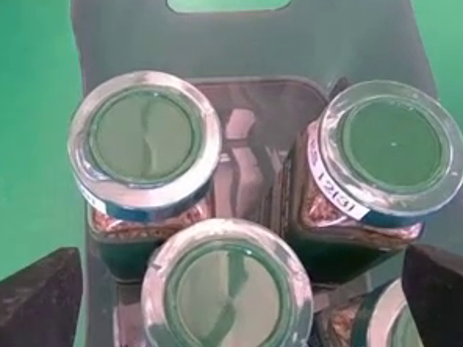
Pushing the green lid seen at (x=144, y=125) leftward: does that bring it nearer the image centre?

no

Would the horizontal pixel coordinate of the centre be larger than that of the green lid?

yes

